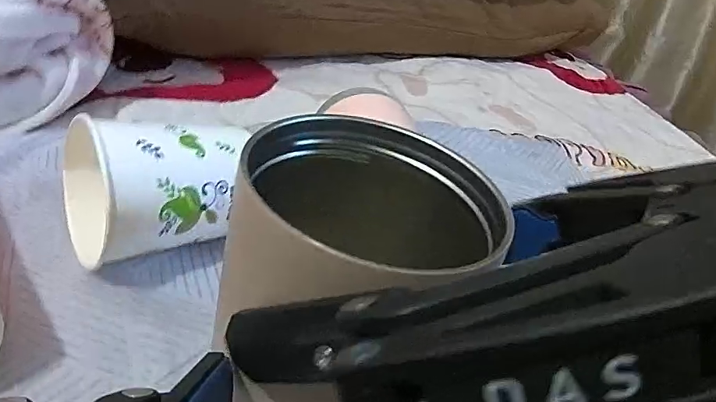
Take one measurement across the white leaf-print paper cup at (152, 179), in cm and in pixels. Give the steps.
Actual size ≈ 5.6 cm
Opposite edges: (146, 254), (158, 124)
Apparent size = √((158 − 146)² + (254 − 124)²) = 131 px
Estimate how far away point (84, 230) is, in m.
0.246
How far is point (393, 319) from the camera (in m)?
0.095
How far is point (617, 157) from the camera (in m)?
0.556
